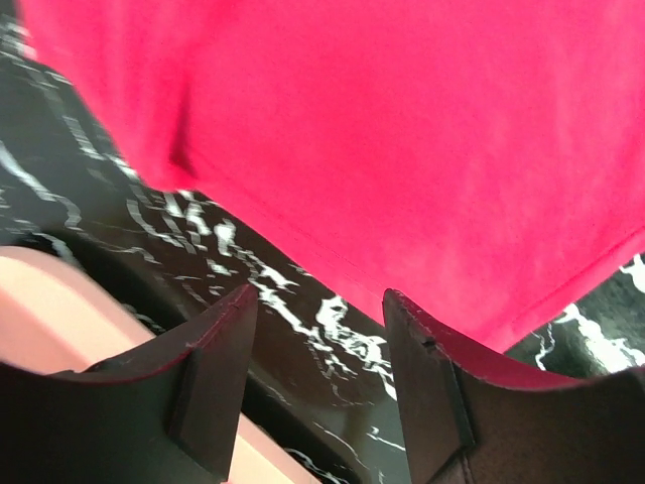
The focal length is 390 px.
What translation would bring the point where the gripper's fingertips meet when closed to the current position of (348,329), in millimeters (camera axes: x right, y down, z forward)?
(16, 31, 87)

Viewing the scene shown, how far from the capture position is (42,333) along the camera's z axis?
11.04 inches

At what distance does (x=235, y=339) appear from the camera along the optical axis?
0.116 m

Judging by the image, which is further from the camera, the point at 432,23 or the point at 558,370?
the point at 558,370

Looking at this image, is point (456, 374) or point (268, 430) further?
point (268, 430)

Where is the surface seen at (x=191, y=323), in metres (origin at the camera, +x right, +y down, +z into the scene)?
(-0.035, 0.020, 0.103)

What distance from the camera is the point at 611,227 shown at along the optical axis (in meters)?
0.166

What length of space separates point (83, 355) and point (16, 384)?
0.285m

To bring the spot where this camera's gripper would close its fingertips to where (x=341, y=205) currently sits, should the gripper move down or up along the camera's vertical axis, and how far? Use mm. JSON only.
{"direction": "up", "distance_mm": 40}

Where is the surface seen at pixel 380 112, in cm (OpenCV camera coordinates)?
(2.5, -5.9, 17.5)

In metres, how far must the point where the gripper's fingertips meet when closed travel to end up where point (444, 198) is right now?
0.078

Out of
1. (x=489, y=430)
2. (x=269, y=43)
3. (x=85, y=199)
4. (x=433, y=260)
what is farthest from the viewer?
(x=85, y=199)

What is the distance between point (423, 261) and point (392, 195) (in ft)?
0.126

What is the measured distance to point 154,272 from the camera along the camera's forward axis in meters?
0.263

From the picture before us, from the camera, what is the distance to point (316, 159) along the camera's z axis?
19.3 cm

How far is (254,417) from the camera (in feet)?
0.989

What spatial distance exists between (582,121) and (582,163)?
0.056 ft

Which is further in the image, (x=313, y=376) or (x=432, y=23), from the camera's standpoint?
(x=313, y=376)

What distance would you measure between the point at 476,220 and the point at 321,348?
4.92 inches

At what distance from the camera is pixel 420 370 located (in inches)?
3.70

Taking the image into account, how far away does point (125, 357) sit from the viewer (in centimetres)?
7.9

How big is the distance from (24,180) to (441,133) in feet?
0.876

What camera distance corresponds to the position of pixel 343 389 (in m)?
0.260

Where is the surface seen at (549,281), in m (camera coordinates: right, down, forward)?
(0.107, 0.017, 0.185)

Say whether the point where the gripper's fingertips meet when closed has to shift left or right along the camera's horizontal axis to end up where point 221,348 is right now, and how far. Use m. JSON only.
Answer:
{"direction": "left", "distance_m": 0.024}

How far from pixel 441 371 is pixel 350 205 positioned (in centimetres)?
13.0

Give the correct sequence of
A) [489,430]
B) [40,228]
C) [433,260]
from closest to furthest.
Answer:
[489,430] → [433,260] → [40,228]
